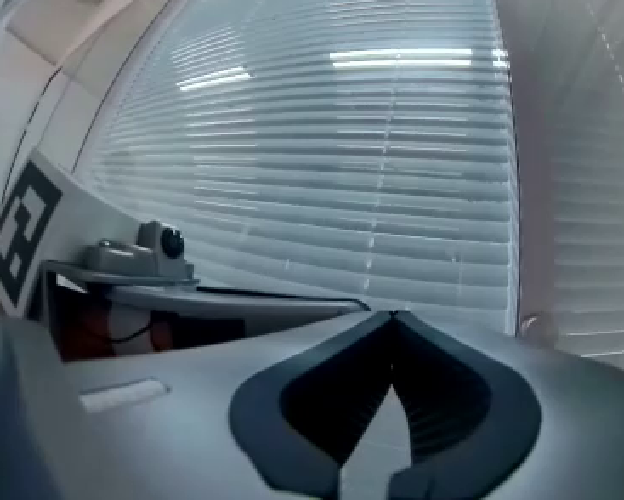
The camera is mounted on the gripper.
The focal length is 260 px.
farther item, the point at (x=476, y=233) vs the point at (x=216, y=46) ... The point at (x=216, y=46)
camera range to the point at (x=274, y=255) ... 11.1 in
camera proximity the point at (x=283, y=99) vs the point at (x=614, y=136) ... The point at (x=614, y=136)
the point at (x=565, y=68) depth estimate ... 5.9 in
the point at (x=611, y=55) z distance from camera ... 4.6 in
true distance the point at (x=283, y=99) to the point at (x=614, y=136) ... 16.1 in
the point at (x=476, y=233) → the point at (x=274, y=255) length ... 7.9 in
